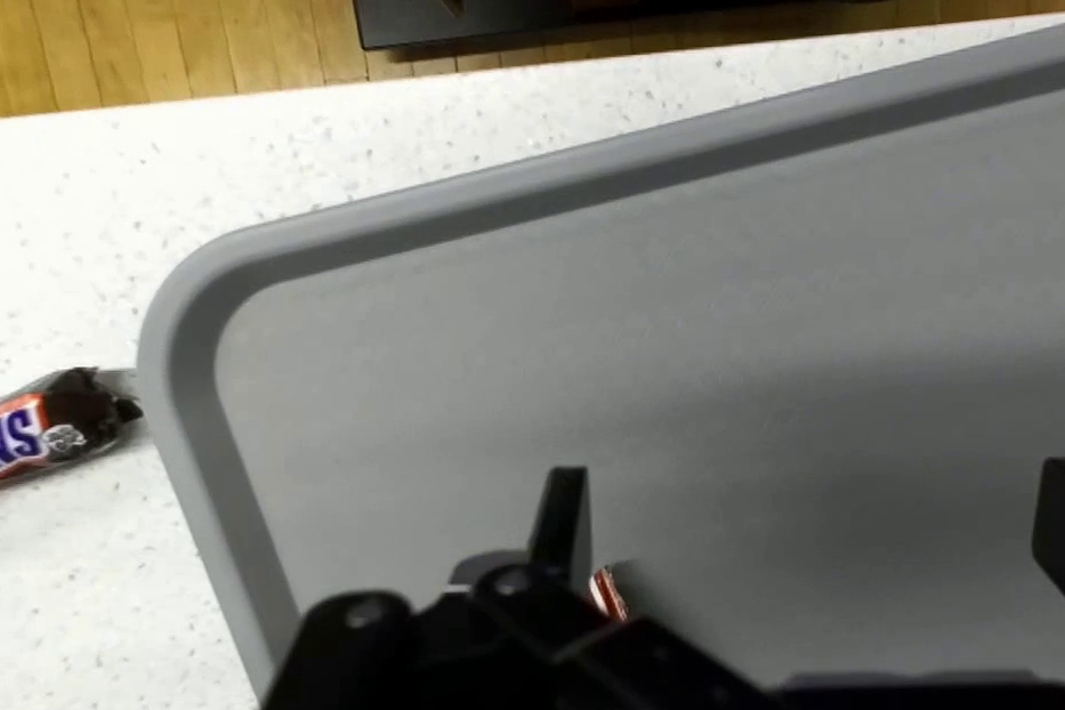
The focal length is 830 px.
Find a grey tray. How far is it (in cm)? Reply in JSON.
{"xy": [910, 277], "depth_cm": 30.7}
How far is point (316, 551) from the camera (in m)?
0.33
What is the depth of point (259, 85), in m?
1.12
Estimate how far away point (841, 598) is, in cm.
33.6
